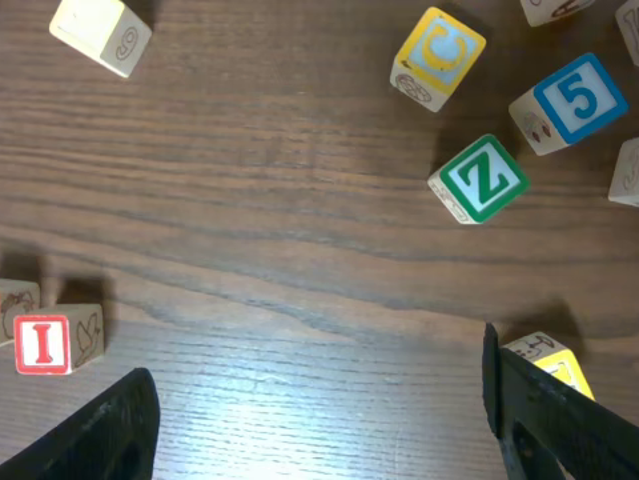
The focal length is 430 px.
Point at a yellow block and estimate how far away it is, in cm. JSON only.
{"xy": [441, 51], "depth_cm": 18.8}
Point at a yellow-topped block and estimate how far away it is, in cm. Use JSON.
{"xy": [535, 347], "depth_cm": 20.2}
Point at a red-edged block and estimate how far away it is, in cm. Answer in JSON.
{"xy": [60, 332], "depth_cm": 21.3}
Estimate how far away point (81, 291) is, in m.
0.243
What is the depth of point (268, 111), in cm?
22.8
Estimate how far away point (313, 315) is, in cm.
22.9
